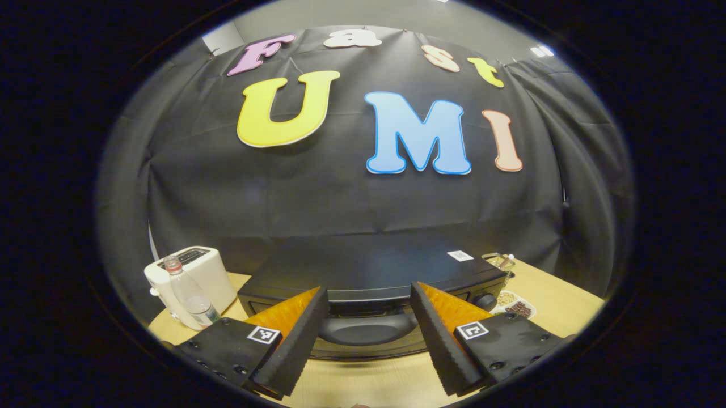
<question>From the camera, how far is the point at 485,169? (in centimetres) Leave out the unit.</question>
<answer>52.8</answer>
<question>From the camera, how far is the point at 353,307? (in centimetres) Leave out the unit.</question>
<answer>16.2</answer>
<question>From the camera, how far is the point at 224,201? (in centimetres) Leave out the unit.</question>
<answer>44.4</answer>
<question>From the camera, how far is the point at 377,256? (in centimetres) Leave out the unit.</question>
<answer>28.6</answer>
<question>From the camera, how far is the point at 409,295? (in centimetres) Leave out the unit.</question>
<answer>16.8</answer>
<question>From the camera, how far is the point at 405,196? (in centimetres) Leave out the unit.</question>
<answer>50.5</answer>
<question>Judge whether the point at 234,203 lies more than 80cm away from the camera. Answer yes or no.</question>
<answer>no</answer>
